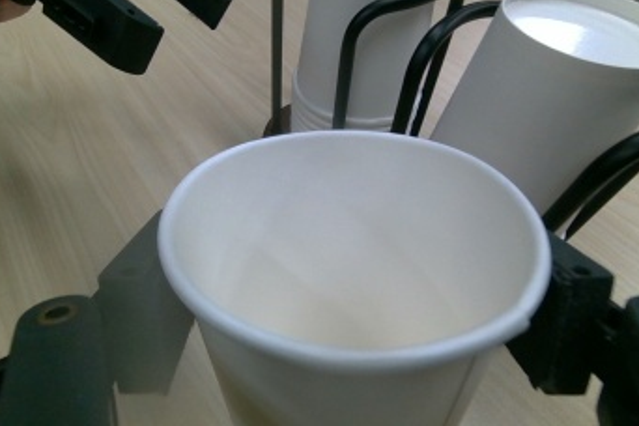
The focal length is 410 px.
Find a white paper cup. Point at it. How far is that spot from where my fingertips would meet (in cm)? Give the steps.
Where the fingertips would meet: pixel (332, 225), depth ≈ 11.2 cm
White paper cup: pixel (354, 243), depth ≈ 9.9 cm
Forward = object depth − fingertip depth = 9.9 − 11.2 = -1.3 cm
Right of the fingertips ≈ 0.4 cm
Down from the fingertips ≈ 0.4 cm
Total distance = √(forward² + right² + down²) = √((-1.3)² + 0.4² + 0.4²) = 1.4 cm
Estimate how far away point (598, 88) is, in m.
0.114
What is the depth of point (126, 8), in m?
0.139
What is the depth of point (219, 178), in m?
0.085
